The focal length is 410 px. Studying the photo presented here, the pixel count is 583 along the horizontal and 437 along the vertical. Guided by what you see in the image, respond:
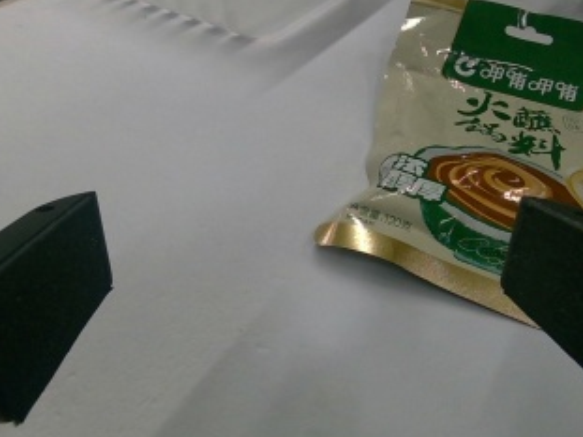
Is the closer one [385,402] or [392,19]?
[385,402]

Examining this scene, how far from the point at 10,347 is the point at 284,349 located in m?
0.090

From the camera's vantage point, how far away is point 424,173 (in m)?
0.162

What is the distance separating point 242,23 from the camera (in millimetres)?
275

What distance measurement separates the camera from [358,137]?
0.687ft

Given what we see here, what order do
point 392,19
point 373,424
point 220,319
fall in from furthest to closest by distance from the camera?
point 392,19 → point 220,319 → point 373,424

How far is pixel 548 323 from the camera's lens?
8.1 cm

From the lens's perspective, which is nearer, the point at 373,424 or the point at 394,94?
the point at 373,424

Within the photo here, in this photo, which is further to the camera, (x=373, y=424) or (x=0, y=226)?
(x=0, y=226)

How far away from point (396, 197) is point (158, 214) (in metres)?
0.102

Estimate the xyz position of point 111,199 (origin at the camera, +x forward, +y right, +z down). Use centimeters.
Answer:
(18.5, -8.3, -0.9)

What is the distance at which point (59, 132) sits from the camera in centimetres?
22.1

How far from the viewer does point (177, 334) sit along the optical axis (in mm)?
140

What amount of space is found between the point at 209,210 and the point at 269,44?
0.511 ft

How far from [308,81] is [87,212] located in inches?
7.51

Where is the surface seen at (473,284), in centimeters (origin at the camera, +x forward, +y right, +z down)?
(14.5, 6.4, 2.3)

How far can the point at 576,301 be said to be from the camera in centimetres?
7.4

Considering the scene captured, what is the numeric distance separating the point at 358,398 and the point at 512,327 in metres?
0.059

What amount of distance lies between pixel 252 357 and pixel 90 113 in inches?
7.01

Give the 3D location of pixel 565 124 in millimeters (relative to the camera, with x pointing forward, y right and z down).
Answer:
(196, 130, -45)

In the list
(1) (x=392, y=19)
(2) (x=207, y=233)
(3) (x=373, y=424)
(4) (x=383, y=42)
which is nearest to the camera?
(3) (x=373, y=424)

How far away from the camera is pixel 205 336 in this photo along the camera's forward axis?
0.140 m

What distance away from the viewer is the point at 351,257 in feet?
0.527
